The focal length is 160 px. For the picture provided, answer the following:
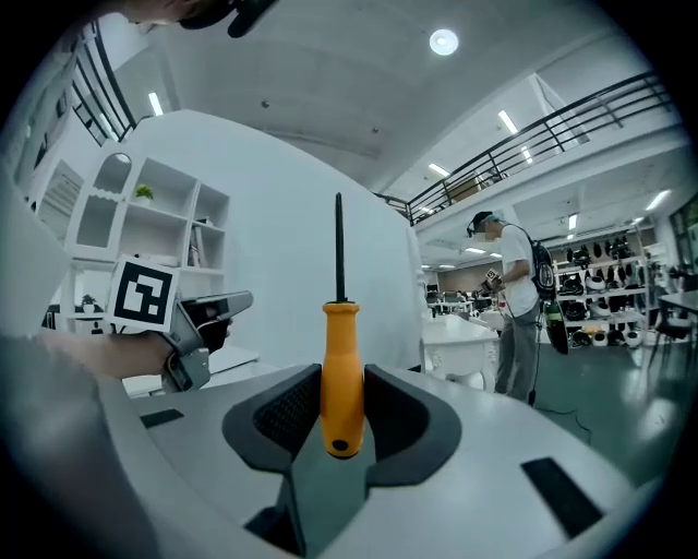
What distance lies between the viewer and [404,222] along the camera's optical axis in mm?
2085

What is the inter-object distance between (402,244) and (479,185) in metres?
2.572

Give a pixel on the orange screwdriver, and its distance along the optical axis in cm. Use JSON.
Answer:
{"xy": [341, 377], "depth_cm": 8.9}

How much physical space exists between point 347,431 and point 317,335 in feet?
4.625

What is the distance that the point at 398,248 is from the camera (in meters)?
1.956

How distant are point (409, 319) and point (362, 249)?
100.5 cm

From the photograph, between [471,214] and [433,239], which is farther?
[433,239]

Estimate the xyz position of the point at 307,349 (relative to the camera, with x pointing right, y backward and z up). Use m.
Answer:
(-0.349, -1.358, -0.577)

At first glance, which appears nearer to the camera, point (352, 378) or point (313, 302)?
point (352, 378)

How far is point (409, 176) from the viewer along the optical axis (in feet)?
16.056

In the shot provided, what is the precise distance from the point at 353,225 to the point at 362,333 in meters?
1.128

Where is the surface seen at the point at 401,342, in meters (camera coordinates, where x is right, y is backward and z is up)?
(0.636, -1.783, -0.674)

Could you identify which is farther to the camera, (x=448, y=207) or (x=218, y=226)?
(x=448, y=207)

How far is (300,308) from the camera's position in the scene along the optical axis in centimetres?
136.9

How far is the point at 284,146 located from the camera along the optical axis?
1464 millimetres

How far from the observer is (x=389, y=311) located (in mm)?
1759

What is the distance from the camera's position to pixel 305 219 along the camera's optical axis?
1.471 metres

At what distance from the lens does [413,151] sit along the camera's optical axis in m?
3.649
